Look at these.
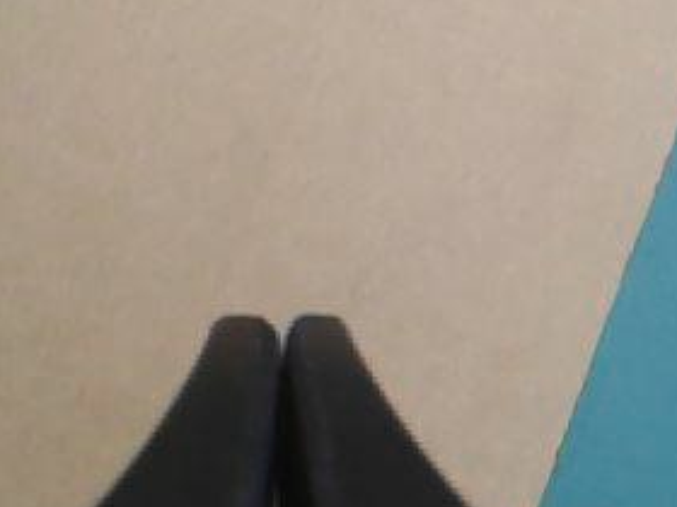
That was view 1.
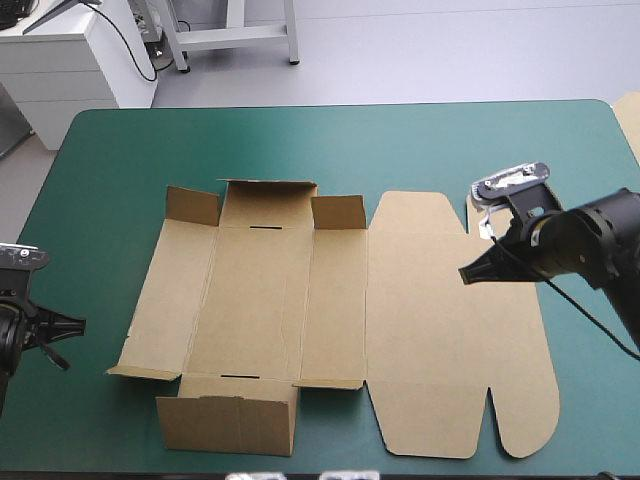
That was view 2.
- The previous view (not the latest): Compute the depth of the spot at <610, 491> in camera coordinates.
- ~345 mm
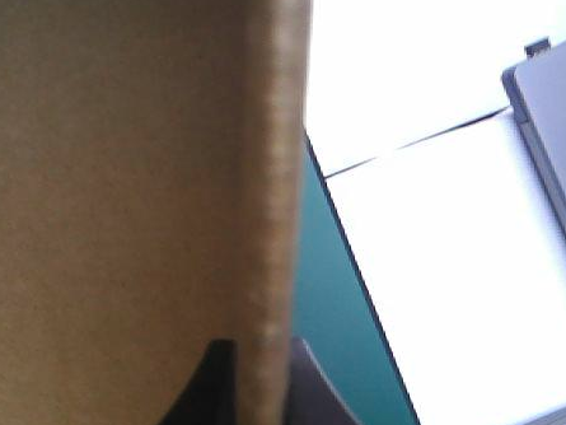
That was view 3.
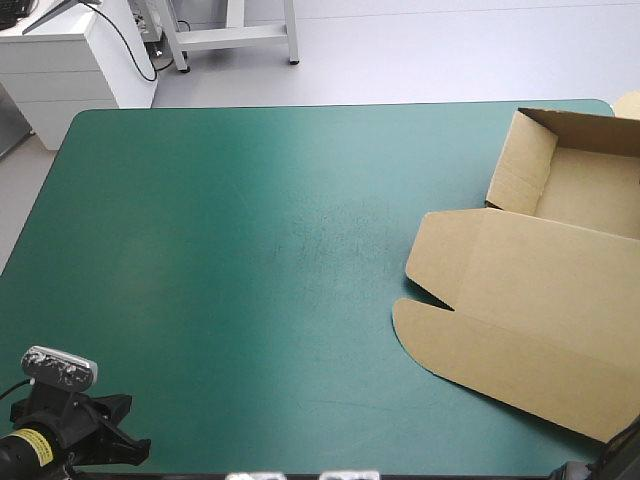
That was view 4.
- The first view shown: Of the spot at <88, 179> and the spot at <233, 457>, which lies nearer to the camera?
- the spot at <233, 457>
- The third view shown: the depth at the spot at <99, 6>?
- ~162 mm
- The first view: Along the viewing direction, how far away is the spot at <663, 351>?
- ~347 mm
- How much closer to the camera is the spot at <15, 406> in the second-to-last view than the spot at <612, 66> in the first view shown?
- 146 mm
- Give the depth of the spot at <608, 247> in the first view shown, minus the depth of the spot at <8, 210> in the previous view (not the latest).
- 165 mm
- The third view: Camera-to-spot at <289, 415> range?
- ~90 mm
